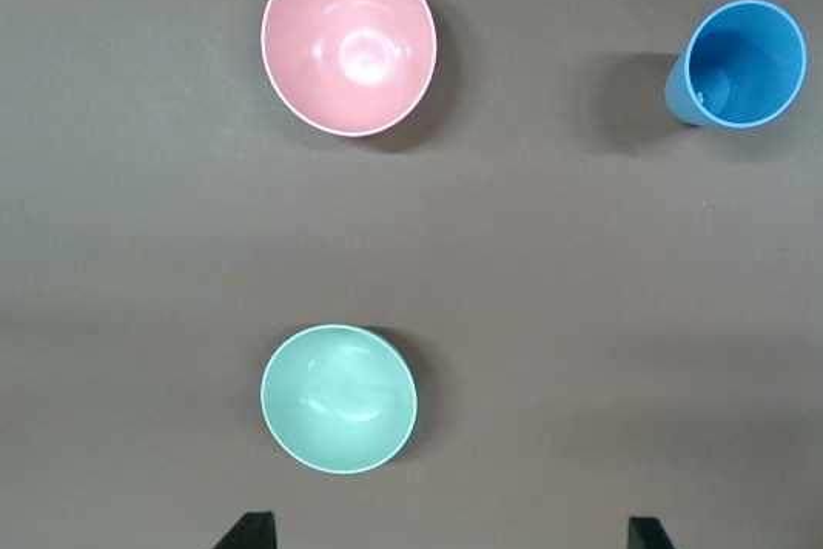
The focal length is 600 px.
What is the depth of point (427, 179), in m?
0.526
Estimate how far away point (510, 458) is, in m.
0.573
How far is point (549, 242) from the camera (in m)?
0.534
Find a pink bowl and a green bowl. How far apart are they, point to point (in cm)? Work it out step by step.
Pink bowl: pixel (349, 42), depth ≈ 49.7 cm
Green bowl: pixel (339, 398), depth ≈ 55.7 cm
Gap in the image plane ≈ 30.8 cm
Depth gap = 55.7 − 49.7 = 6.0 cm
Straight-line distance = √(gap in the image plane² + depth gap²) = √(30.8² + 6.0²) = 31.4 cm
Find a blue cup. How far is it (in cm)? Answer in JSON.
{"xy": [740, 63], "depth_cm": 47.7}
